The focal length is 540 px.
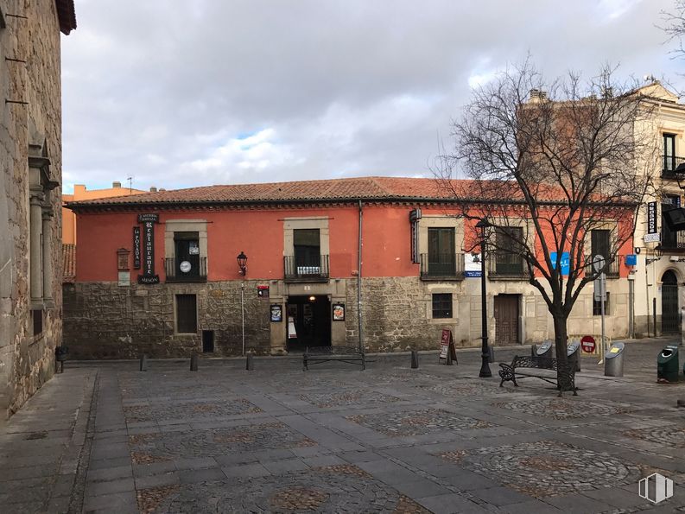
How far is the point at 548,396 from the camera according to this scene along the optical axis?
10867 millimetres

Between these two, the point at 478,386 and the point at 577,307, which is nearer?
the point at 478,386

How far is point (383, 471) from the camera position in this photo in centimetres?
610

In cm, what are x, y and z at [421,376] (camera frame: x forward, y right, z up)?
(1485, 217, -329)

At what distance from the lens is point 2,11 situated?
26.1ft

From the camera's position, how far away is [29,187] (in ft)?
37.4

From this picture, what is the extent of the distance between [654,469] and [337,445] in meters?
3.78

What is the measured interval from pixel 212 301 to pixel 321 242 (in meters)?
5.33

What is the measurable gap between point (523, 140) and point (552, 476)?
8.17 m

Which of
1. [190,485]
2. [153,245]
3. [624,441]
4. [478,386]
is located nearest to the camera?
[190,485]

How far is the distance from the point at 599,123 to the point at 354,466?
30.3 ft

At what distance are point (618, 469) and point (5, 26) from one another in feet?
34.6

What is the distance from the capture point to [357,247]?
2341 cm

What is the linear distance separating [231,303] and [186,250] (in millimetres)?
3100

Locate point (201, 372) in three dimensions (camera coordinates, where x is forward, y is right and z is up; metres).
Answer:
(17.30, -4.52, -3.72)

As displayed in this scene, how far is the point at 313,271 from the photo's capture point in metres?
23.4

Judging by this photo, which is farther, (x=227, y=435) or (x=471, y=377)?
(x=471, y=377)

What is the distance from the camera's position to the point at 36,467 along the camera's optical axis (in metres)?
6.14

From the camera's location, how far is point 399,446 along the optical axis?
7.18 m

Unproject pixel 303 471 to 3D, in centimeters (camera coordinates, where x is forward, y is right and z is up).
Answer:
(614, -44, -244)

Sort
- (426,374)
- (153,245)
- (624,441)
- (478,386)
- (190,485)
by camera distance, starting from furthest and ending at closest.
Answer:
(153,245) > (426,374) > (478,386) > (624,441) > (190,485)

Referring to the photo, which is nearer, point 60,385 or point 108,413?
point 108,413

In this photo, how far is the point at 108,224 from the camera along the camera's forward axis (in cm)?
2328
